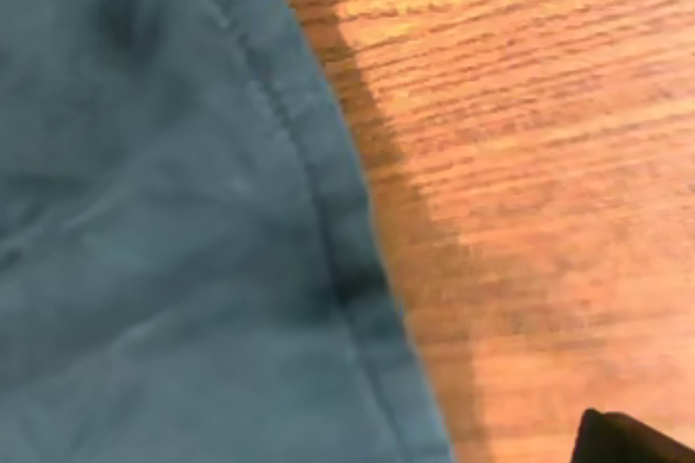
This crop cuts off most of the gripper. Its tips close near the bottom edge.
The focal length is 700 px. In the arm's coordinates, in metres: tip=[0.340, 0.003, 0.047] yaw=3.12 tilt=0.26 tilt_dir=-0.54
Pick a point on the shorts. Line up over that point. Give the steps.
Shorts: pixel (316, 189)
Where the gripper would land: (319, 264)
Error right in the image ≈ -0.001 m
Error up in the image ≈ 0.018 m
Image right, in the arm's axes = (cos(yaw), sin(yaw)) = (cos(3.12), sin(3.12)) = (-1.000, 0.022)
Image up, in the arm's axes = (-sin(yaw), cos(yaw)) = (-0.022, -1.000)
Move = error right × image right + error up × image up = -0.001 × (-1.000, 0.022) + 0.018 × (-0.022, -1.000) = (0.001, -0.018) m
Goal = tip + move = (0.340, 0.003) + (0.001, -0.018) = (0.341, -0.015) m
Distance to move = √(0.001² + (-0.018)²) = 0.018 m
Lined up before moving (within 0.02 m)? 0.018 < 0.02, so yes
